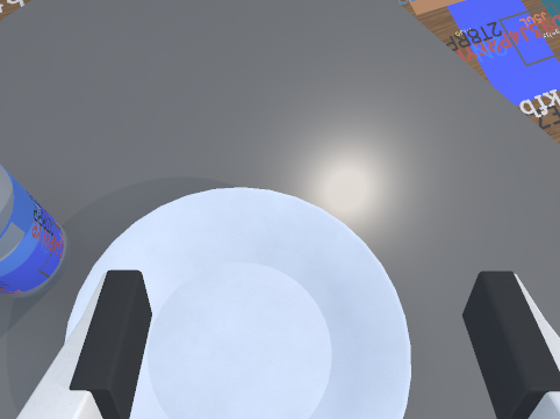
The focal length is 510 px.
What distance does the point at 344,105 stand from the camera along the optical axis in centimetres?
35.5

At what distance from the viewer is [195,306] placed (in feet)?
0.968

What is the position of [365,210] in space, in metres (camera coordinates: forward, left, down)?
(0.332, -0.055, 0.001)

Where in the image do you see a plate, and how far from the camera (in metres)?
(255,358), 0.290 metres

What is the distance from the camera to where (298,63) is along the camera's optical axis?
36.1 cm

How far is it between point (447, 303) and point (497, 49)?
0.652ft

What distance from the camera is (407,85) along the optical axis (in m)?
0.366

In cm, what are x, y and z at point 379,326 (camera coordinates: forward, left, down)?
(29.1, -5.7, 6.7)

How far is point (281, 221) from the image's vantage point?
0.998 ft

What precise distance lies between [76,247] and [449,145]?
0.250 metres

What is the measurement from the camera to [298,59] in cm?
36.1

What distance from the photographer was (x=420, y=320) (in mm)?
313

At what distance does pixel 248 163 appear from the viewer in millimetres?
332

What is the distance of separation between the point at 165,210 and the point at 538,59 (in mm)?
298
